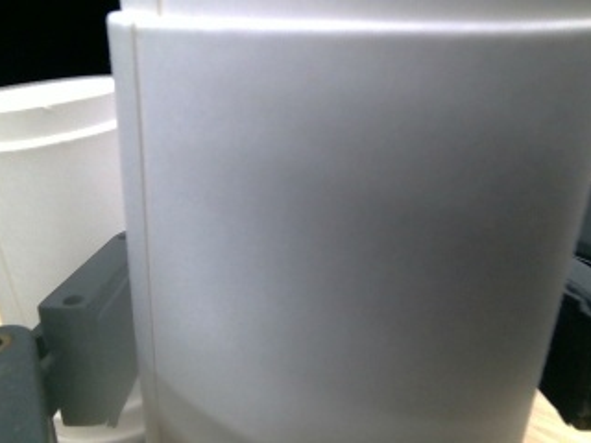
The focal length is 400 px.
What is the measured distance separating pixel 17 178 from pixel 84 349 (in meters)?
0.076

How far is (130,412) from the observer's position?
0.474 ft

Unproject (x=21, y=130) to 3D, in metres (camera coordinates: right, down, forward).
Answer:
(-0.078, -0.026, 0.111)

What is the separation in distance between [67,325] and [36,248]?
0.244 ft

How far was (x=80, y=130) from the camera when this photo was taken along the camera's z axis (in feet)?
0.390

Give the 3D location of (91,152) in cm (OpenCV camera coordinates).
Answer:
(-6.3, -2.1, 12.1)

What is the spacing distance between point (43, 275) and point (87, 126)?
5.0 cm

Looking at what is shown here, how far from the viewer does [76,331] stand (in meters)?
0.064

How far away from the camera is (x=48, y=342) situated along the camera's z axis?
65 millimetres

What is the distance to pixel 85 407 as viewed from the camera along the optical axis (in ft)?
0.230

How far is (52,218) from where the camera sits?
122mm

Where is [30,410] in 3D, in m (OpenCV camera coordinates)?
(-0.034, 0.024, 0.049)

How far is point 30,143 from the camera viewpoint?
0.369ft

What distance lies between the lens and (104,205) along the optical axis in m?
0.128

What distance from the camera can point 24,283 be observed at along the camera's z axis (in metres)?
0.127
